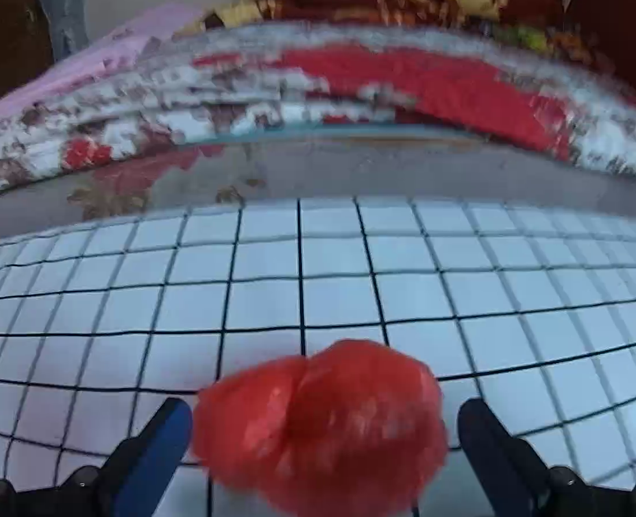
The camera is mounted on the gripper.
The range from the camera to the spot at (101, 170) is 30 centimetres.
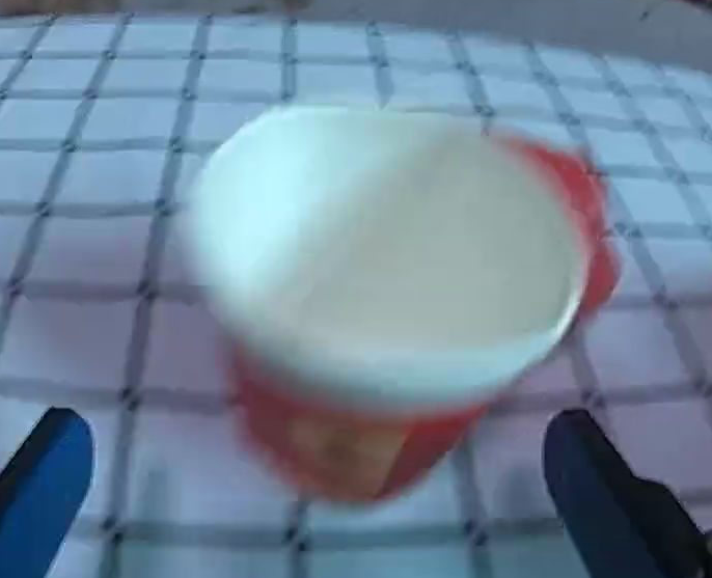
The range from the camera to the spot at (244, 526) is 15 centimetres.
